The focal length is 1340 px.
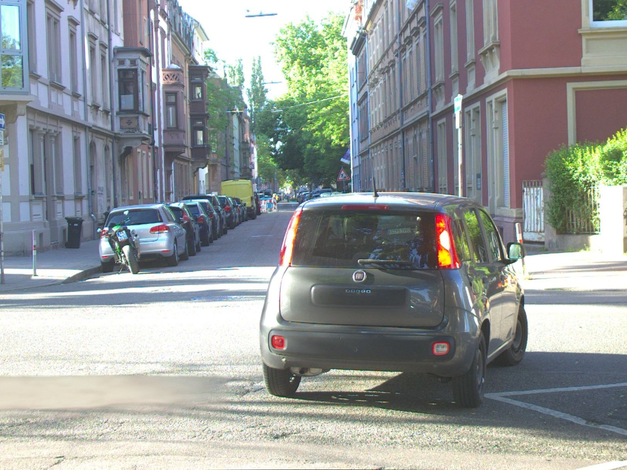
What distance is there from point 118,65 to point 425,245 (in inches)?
1730

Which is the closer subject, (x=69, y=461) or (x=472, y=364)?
(x=69, y=461)

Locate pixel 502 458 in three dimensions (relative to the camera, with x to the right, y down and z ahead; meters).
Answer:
(1.11, 1.30, 7.91)

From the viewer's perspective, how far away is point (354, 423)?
8.91 metres

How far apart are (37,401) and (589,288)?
39.0ft

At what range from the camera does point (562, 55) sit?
98.7 ft

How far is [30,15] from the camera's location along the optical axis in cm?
3281

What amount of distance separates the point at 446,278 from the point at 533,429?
46.0 inches

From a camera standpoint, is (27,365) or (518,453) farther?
(27,365)

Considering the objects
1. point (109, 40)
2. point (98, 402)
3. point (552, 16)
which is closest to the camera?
point (98, 402)

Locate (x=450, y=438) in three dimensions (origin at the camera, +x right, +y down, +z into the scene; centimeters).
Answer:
(87, 129, 858)

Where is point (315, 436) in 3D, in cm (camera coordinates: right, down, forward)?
(1, 127, 851)

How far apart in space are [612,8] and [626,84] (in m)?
5.92

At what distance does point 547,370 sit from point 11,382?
4.57 metres

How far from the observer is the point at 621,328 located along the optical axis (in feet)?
46.7

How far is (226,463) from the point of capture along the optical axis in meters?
7.56

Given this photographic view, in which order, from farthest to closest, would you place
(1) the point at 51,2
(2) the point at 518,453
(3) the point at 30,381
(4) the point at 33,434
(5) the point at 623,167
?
1. (1) the point at 51,2
2. (5) the point at 623,167
3. (3) the point at 30,381
4. (4) the point at 33,434
5. (2) the point at 518,453

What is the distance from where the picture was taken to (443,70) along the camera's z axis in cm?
4716

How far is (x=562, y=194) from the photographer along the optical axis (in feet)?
94.4

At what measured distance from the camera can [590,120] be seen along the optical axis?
30.1 meters

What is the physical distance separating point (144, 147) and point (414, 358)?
5106 centimetres

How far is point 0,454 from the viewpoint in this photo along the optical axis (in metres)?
8.04

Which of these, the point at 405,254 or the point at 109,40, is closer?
the point at 405,254
